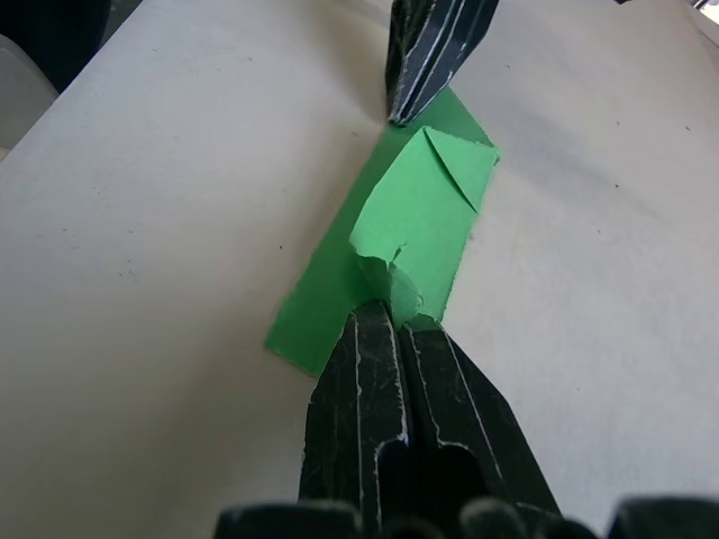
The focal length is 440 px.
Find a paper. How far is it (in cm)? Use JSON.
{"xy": [333, 285], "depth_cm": 10.4}
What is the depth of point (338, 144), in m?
0.130
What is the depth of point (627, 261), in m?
0.164
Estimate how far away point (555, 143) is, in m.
0.187
